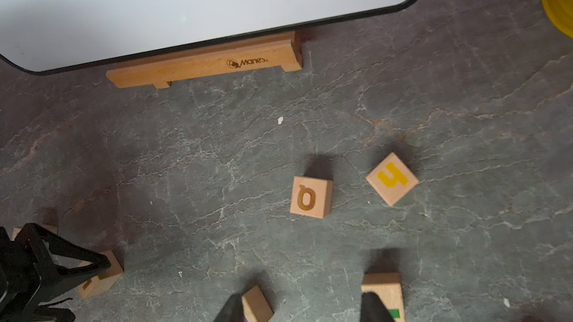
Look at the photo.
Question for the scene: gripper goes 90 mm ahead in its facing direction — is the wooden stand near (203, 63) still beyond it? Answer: yes
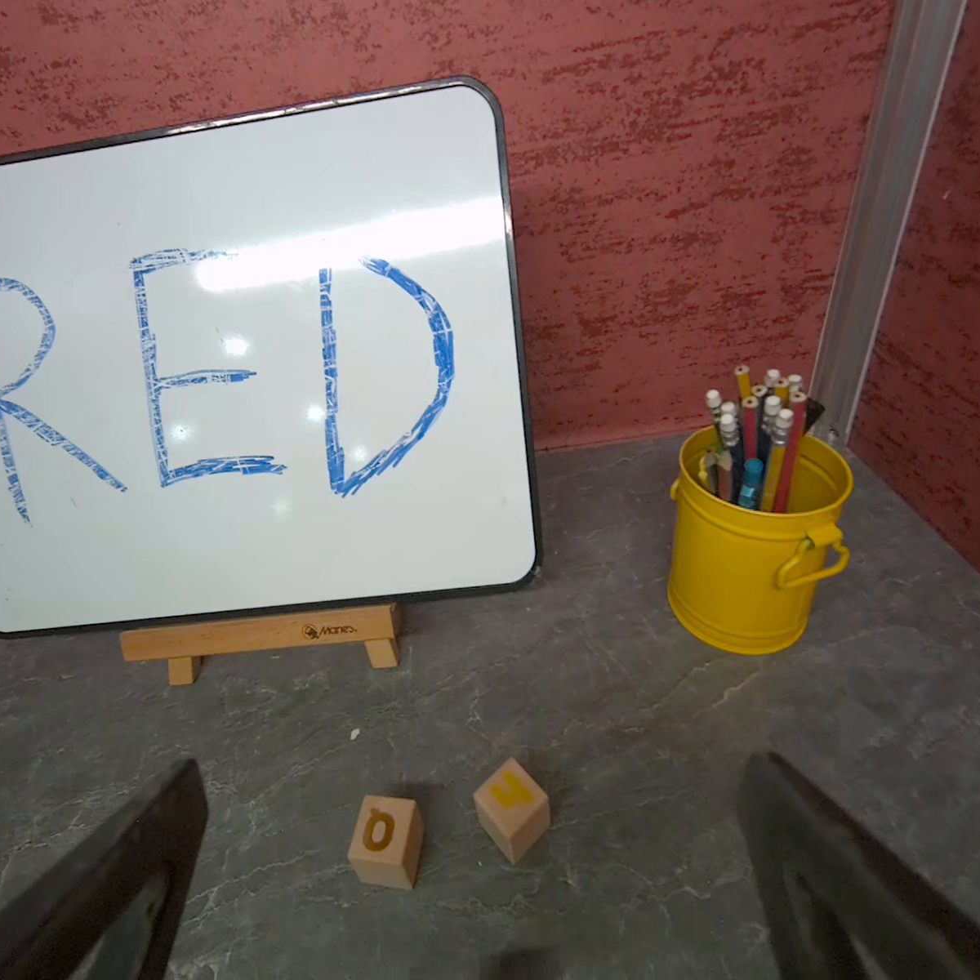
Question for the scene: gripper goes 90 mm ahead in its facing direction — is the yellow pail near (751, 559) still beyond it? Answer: yes
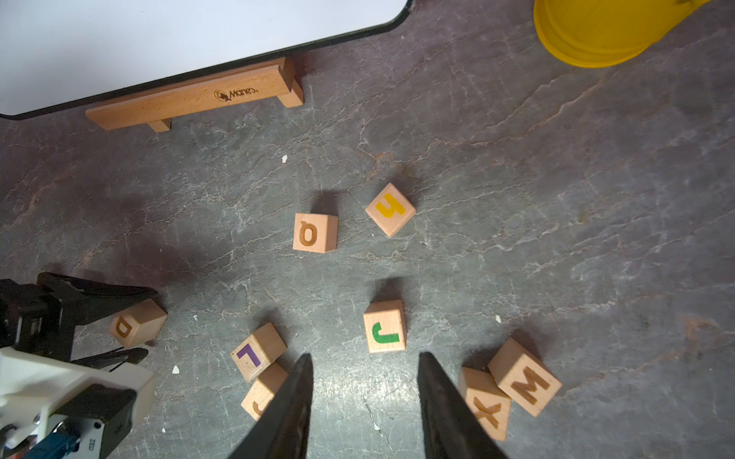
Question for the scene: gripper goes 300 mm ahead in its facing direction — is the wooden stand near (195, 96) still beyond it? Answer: no
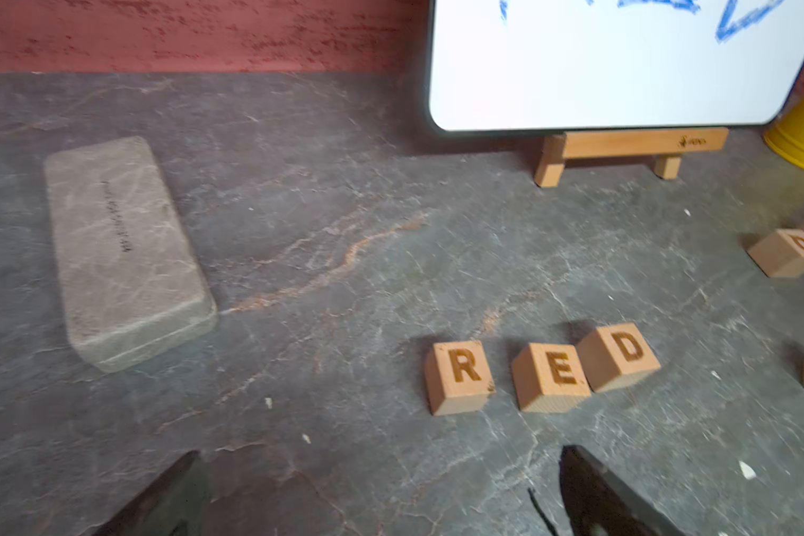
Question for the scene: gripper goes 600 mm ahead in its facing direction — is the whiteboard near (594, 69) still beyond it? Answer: no
